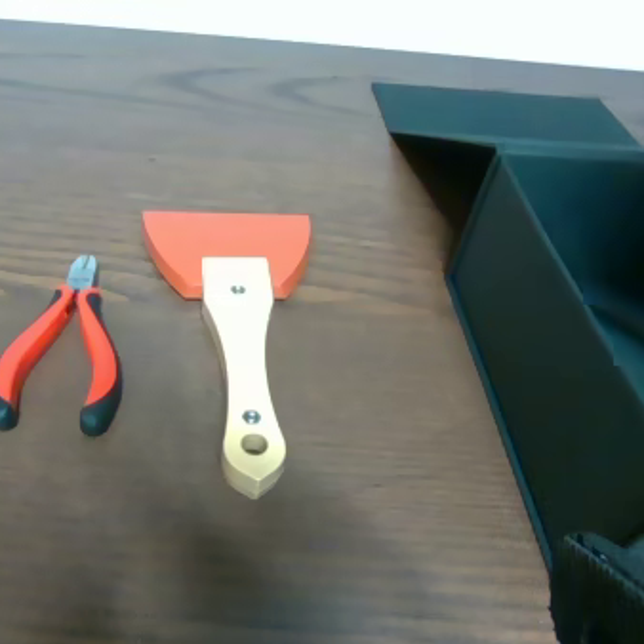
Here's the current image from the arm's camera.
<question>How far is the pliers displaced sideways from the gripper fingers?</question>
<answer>8.5 cm to the left, roughly.</answer>
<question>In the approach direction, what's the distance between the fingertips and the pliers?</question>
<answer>20.8 cm along the approach axis.</answer>
